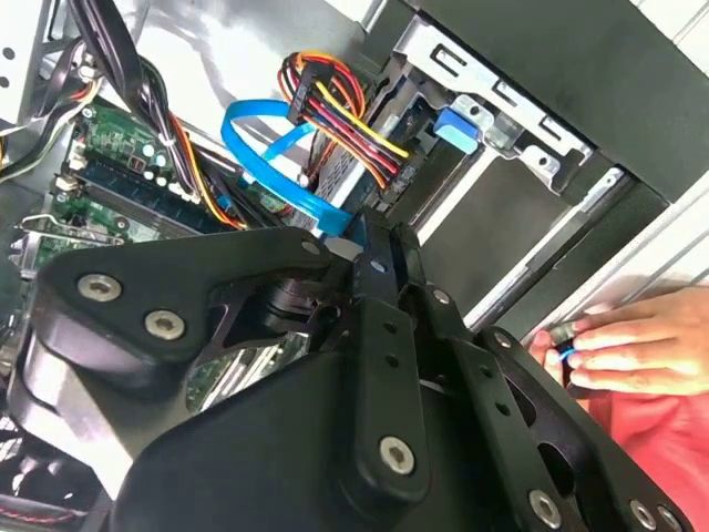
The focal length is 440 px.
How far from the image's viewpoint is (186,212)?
31.7 cm

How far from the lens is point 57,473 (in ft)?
1.048

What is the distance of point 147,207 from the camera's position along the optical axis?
0.301 m

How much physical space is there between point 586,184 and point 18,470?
1.320 feet

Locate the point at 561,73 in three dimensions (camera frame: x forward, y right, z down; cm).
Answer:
(14.0, 6.7, -6.1)

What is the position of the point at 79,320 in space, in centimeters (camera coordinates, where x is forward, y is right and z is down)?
(6.3, -3.9, 0.8)

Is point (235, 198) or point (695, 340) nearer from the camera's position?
point (235, 198)

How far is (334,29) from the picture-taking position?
284 millimetres

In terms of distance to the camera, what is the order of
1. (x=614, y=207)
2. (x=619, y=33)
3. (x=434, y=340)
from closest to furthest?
1. (x=434, y=340)
2. (x=619, y=33)
3. (x=614, y=207)

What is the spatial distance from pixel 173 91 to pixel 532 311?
0.271m

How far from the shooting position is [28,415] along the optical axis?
0.073 meters

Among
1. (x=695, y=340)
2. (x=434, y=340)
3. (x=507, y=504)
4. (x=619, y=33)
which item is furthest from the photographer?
(x=695, y=340)

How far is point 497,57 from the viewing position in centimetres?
13.6

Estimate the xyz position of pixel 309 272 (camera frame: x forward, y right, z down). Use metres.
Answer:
(0.107, -0.010, 0.002)

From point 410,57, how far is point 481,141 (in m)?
0.047

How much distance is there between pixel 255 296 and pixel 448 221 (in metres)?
0.224

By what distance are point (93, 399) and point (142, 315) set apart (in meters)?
0.014

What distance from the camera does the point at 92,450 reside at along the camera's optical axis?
0.065m

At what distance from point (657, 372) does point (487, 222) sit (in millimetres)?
245

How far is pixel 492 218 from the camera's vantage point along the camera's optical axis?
253 millimetres

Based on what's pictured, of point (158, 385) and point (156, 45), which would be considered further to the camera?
point (156, 45)

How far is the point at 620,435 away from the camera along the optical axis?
0.595 m
